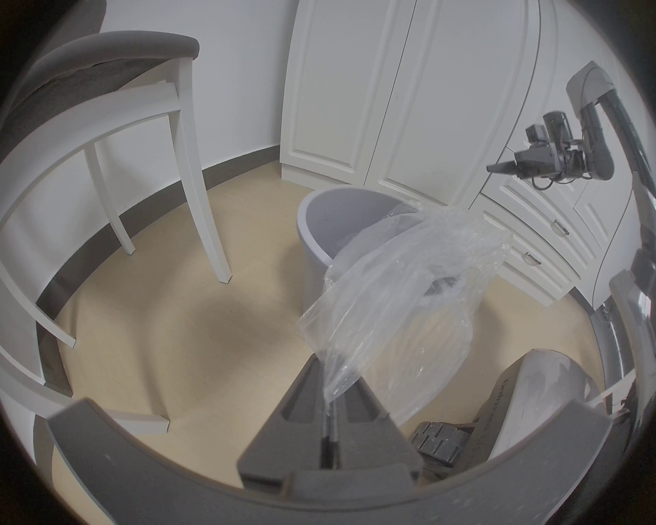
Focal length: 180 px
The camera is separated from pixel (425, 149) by 474 millimeters.
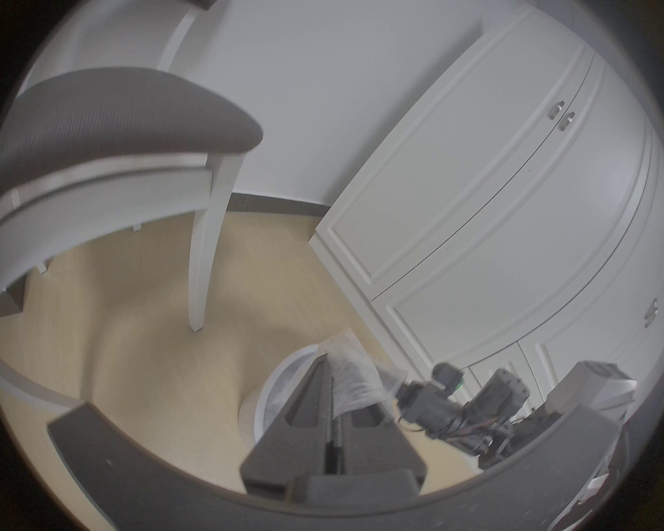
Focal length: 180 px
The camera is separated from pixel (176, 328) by 322 millimeters.
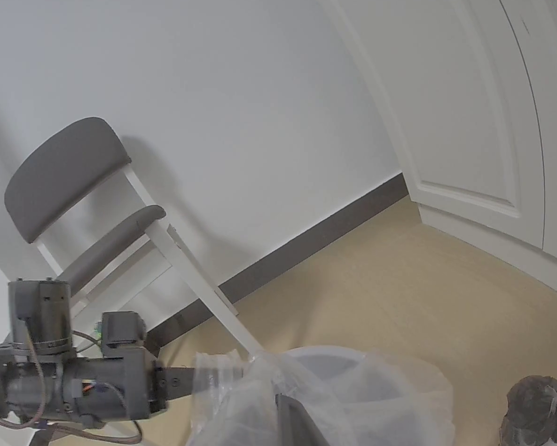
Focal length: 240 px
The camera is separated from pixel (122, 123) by 661 millimeters.
